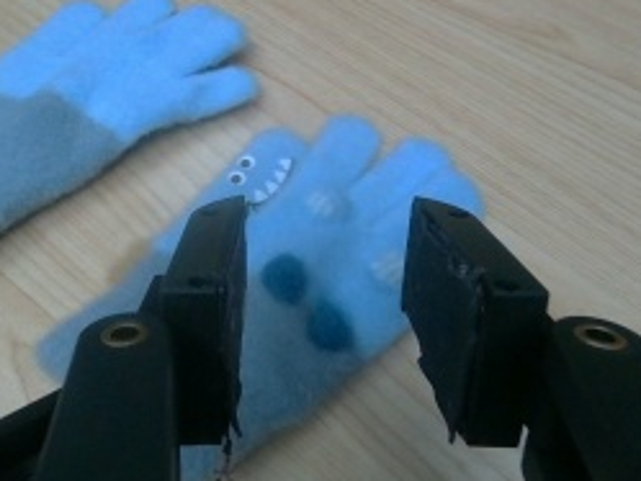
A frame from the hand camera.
- How distant is point x=16, y=60 from point x=619, y=289? Give it in cm.
- 21.9 cm.
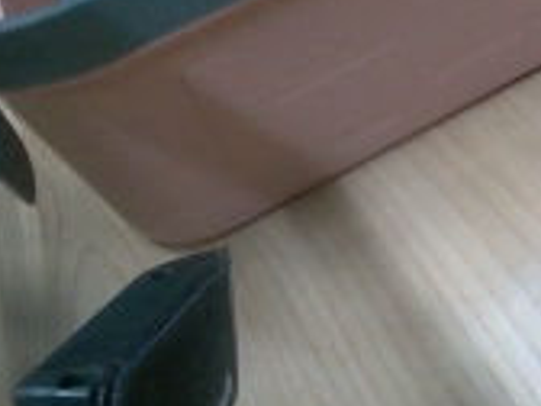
- How distant is point x=78, y=288 from point x=210, y=368? Give it in cm.
- 15.8 cm.
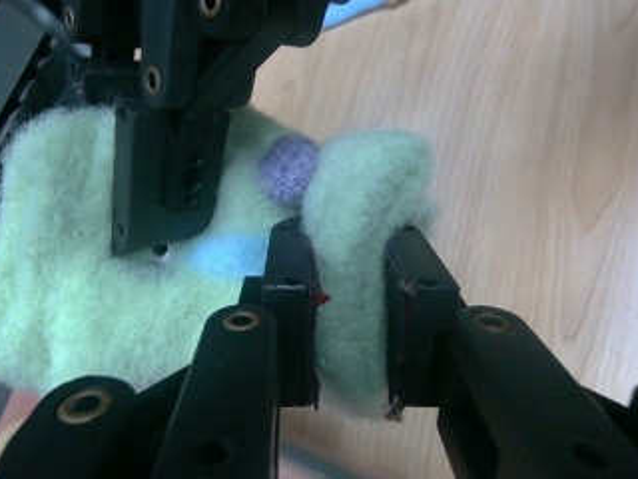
- How distant is point x=537, y=262 from point x=208, y=176? Give it in cm.
- 19.9 cm.
